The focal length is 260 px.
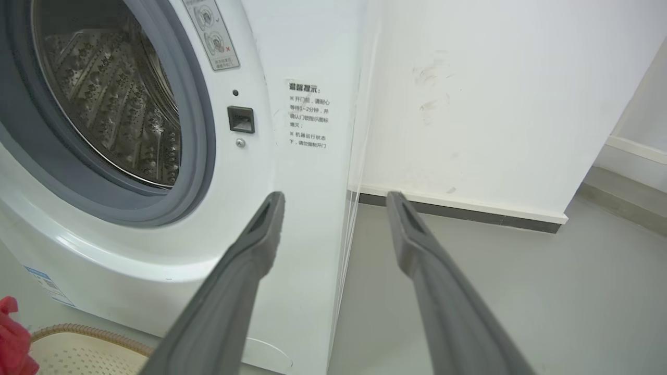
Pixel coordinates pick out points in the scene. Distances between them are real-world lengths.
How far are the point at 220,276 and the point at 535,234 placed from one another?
42.21 inches

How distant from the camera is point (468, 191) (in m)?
0.857

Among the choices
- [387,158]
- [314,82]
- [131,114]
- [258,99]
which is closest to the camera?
[314,82]

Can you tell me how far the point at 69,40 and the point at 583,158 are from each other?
1267 mm

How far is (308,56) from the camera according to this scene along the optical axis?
17.4 centimetres

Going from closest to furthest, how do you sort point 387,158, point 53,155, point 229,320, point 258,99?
point 229,320
point 258,99
point 53,155
point 387,158

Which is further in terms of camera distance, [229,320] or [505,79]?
[505,79]

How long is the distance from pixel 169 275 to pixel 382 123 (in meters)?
0.683

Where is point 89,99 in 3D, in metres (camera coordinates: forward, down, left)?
(0.507, -0.176, 0.499)

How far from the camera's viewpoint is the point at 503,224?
0.880 m

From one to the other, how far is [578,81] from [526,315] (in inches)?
24.13

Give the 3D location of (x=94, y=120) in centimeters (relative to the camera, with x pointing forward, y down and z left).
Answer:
(51.3, -13.5, 49.3)

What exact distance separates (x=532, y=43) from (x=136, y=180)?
0.924m

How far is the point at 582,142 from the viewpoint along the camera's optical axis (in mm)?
706

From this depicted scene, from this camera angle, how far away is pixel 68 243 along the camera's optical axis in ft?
1.246

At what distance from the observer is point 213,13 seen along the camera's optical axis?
189mm

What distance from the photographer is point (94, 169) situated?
39.9 centimetres

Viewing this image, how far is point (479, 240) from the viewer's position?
0.821m

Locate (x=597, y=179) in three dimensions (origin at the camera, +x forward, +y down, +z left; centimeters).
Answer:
(108.5, -2.2, -117.1)

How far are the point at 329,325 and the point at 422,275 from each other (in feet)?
1.027

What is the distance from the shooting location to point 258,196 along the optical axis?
268mm

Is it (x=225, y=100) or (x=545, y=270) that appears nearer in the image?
(x=225, y=100)

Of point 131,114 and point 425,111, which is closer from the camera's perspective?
point 131,114
